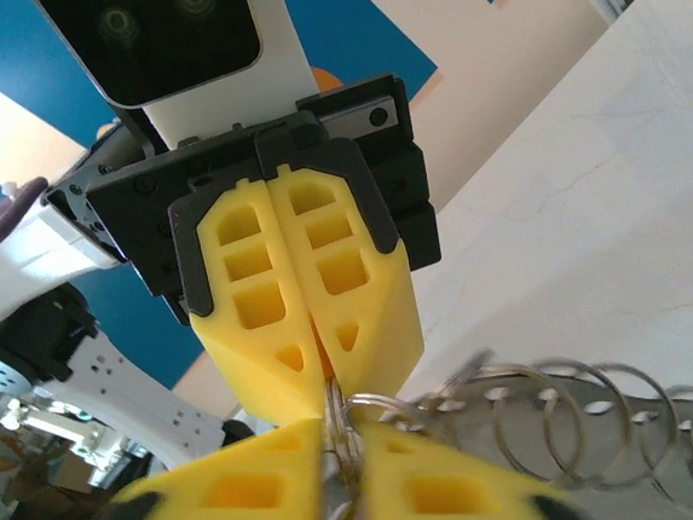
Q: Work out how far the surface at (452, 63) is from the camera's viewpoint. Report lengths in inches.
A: 27.8 in
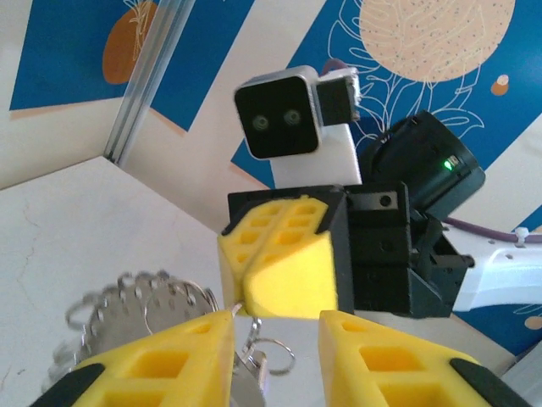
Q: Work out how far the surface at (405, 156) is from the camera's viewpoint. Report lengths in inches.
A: 9.1 in
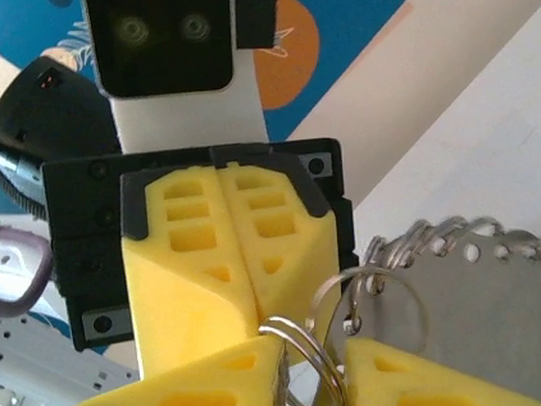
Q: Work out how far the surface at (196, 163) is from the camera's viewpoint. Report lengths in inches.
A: 6.4 in
